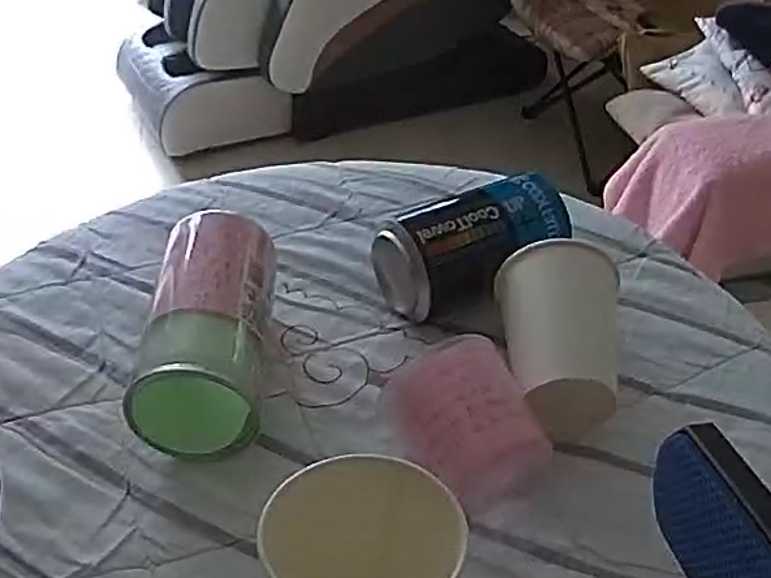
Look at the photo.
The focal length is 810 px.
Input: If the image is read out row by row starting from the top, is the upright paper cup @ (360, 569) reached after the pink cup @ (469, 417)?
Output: yes
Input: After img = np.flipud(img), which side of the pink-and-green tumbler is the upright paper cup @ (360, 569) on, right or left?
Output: right
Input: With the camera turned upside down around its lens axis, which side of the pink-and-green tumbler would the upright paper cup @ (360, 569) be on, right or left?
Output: left
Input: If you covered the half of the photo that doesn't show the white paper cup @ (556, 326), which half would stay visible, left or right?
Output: right
